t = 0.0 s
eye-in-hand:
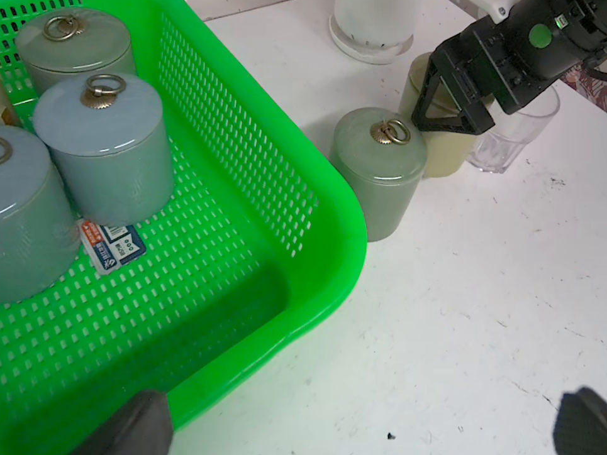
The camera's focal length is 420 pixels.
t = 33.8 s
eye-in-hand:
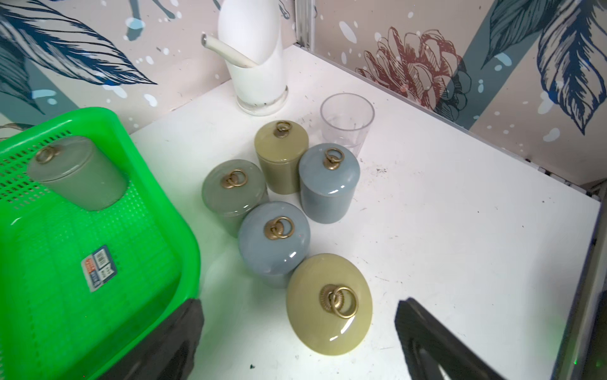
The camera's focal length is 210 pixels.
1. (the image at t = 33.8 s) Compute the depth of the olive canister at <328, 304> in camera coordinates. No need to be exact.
Its depth is about 185 millimeters.
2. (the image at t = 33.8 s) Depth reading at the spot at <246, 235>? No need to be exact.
229 millimeters.
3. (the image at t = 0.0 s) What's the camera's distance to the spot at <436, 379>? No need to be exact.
The depth is 326 millimeters.
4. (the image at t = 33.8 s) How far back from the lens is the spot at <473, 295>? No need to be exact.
Roughly 273 millimeters from the viewpoint.
